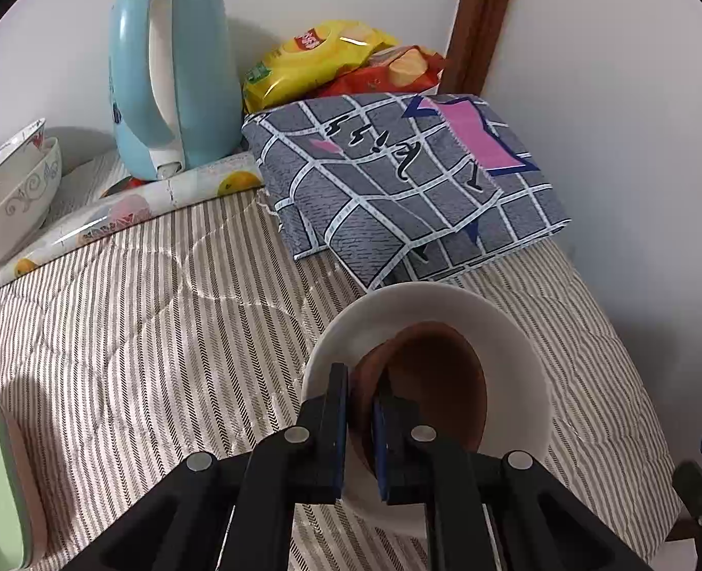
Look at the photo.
Give the depth of the stripy quilt at (x=158, y=306) relative to the camera.
a. 2.5 inches
b. 7.8 inches
c. 4.4 inches
d. 1.4 inches
b.
From the camera, how far is the white bowl at (x=515, y=342)?
a. 3.4 inches
b. 10.4 inches
c. 5.9 inches
c.
The folded checked blanket at (x=403, y=183) and the brown bowl at (x=434, y=383): distance?
a. 14.2 inches
b. 6.4 inches
c. 1.3 inches
d. 2.9 inches
b.
Tell me which of the spot at (x=220, y=506) and the brown bowl at (x=434, y=383) sits nearer to the lens.
a. the brown bowl at (x=434, y=383)
b. the spot at (x=220, y=506)
b.
How much is the distance from the white bowl at (x=515, y=342) to the blue kettle at (x=173, y=76)?
a. 12.4 inches
b. 21.4 inches
a.
how far away is the blue kettle at (x=173, y=76) from the camera in this shot
a. 4.9 inches
b. 7.4 inches
b.
Tell me the distance between the camera and the spot at (x=144, y=338).
a. 3.7 inches
b. 7.2 inches
b.
The spot at (x=410, y=463) and the spot at (x=341, y=373): which is further from the camera?
a. the spot at (x=341, y=373)
b. the spot at (x=410, y=463)
a.
